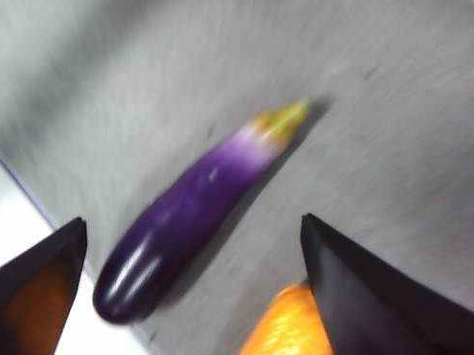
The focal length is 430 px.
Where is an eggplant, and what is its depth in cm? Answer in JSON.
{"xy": [186, 208], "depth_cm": 29.3}
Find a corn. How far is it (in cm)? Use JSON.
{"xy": [286, 329], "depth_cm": 23.4}
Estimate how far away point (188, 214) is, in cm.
29.1
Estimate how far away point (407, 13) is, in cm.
28.0
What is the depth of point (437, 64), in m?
0.267
